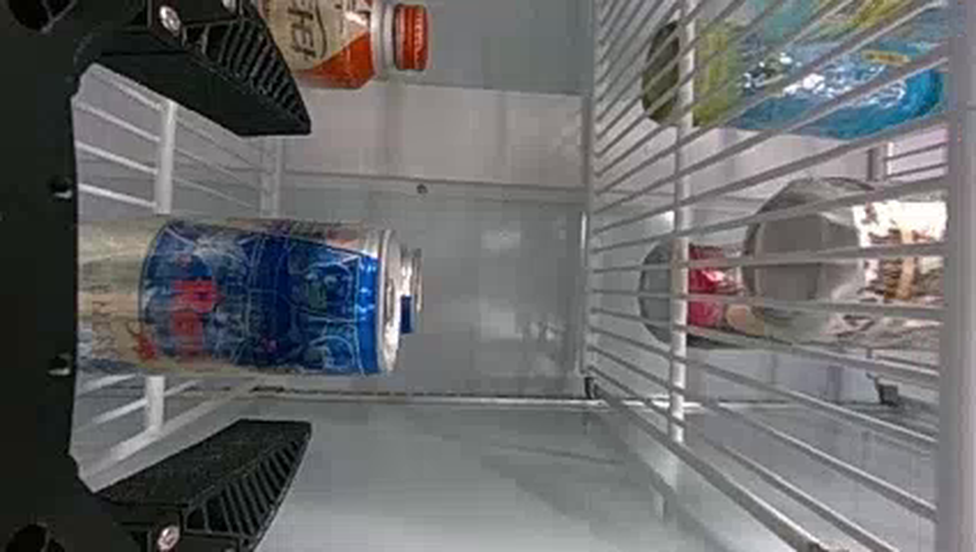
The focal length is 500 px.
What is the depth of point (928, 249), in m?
0.125
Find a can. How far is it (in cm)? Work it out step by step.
Position in the image: (215, 295)
Endpoints: (239, 370), (241, 218)
Apparent span = √((241 - 239)² + (370 - 218)²) = 152 px
Actual span ≈ 4.7 cm
Distance = focal length · actual span / apparent span = 500 · 4.7 / 152 = 15.5 cm
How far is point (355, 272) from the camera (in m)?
0.146
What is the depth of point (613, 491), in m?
0.250
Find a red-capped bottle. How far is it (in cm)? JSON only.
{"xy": [346, 40], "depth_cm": 27.7}
